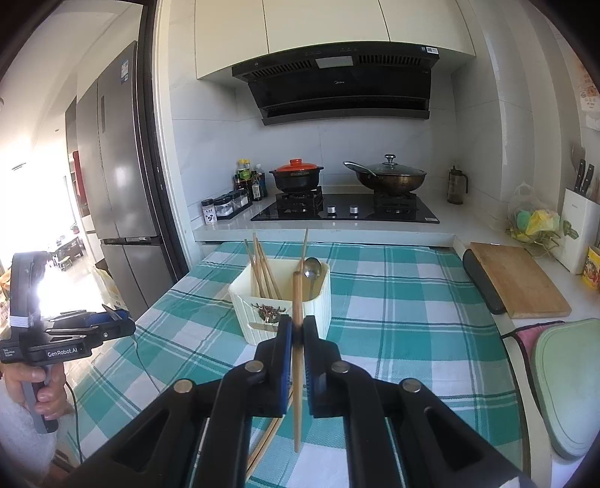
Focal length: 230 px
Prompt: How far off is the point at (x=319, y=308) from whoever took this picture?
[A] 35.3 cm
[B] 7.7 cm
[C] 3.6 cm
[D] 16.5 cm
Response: A

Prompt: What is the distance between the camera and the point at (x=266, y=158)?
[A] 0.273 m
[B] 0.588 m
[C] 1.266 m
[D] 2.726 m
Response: C

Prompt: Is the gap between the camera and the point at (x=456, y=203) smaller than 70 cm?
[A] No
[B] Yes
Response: A

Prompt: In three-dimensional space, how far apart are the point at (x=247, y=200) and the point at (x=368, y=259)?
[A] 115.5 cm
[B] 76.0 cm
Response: B

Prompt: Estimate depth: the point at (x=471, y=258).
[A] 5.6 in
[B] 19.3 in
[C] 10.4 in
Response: B

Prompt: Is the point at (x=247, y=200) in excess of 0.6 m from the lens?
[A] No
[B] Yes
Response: B

